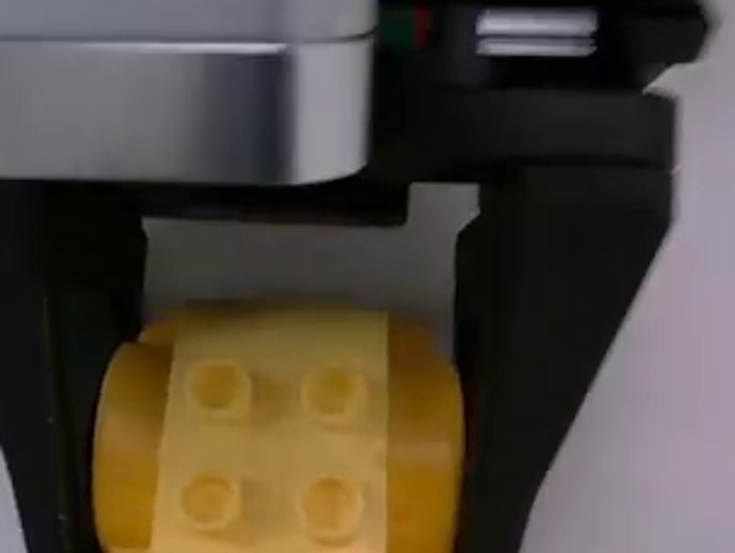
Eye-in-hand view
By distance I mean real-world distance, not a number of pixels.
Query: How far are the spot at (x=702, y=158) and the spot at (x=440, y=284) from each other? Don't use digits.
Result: seven centimetres
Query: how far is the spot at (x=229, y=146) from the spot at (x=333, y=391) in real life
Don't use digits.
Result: six centimetres
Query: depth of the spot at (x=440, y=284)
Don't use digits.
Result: nineteen centimetres
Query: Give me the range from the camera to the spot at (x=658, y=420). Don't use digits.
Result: eighteen centimetres
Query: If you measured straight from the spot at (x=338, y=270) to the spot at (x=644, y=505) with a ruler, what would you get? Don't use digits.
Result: seven centimetres
